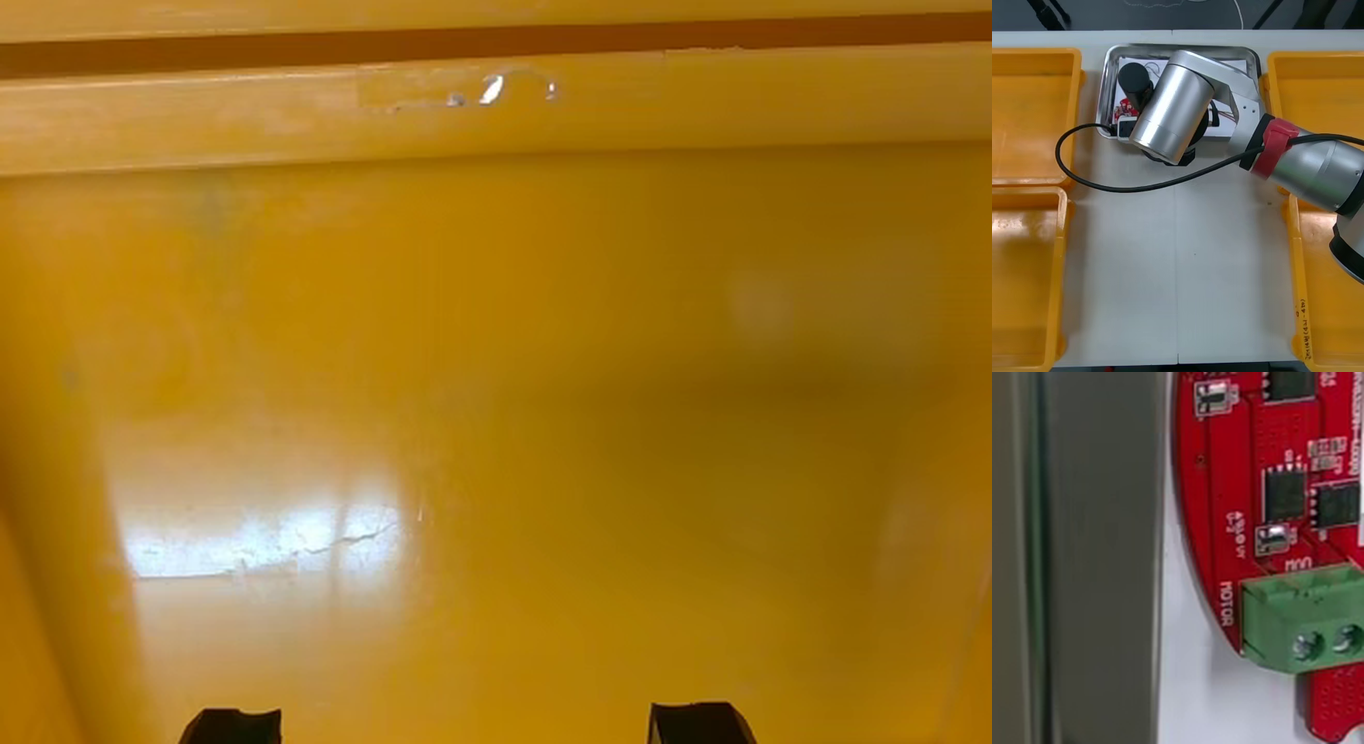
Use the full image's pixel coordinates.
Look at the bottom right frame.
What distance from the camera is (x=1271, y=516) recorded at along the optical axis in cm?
13.3

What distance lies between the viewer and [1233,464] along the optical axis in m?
0.13

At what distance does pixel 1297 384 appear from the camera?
13.0 centimetres

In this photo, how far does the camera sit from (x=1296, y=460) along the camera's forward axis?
132 millimetres

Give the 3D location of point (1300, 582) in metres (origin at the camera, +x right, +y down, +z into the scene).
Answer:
(0.021, 0.005, 0.135)

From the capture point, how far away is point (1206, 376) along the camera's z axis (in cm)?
12.4

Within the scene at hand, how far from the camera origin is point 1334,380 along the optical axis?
0.434 ft

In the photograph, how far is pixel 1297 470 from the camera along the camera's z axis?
0.13m

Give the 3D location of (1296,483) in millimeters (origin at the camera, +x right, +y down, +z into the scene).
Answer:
(19, -12, 133)

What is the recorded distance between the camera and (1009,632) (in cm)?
11.3

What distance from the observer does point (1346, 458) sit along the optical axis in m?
0.14

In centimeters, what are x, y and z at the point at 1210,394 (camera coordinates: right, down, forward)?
(0.5, -2.5, 12.5)
